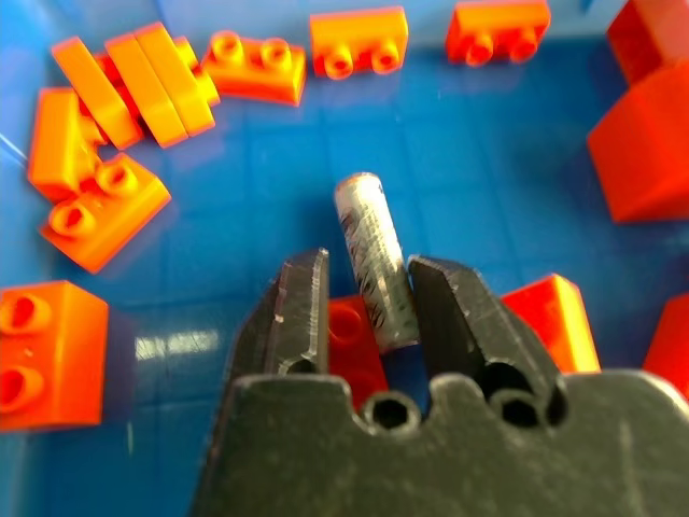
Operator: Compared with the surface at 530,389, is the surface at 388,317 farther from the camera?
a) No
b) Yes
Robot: b
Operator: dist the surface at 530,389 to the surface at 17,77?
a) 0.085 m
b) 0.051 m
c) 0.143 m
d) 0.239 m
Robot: c
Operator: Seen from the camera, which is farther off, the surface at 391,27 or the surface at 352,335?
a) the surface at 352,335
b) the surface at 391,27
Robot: b
